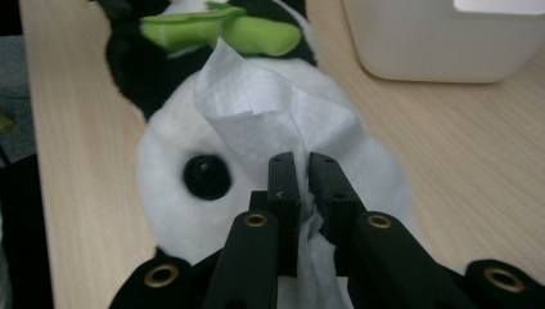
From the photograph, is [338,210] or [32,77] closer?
[338,210]

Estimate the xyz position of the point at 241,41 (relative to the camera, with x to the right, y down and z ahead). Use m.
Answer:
(-0.018, -0.065, 0.160)

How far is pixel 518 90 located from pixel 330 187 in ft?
1.12

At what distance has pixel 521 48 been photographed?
25.2cm

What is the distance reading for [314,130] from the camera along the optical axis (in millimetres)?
128

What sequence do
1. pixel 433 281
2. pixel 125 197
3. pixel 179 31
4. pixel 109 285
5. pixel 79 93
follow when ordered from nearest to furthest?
pixel 433 281
pixel 179 31
pixel 109 285
pixel 125 197
pixel 79 93

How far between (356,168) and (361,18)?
0.22 meters

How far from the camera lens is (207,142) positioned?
0.14 m

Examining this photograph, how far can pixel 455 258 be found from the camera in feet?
0.66

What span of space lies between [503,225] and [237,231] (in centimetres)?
24.5

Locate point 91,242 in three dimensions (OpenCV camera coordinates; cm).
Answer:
(-12.7, 6.2, 19.5)

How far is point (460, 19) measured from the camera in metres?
0.23

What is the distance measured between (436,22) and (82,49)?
34.8 cm

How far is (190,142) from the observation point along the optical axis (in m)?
0.14

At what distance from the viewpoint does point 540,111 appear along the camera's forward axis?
28.5cm

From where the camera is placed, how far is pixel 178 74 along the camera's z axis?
166 millimetres

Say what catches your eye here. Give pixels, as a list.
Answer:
- white wipe [257, 110]

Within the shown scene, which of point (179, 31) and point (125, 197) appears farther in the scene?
point (125, 197)
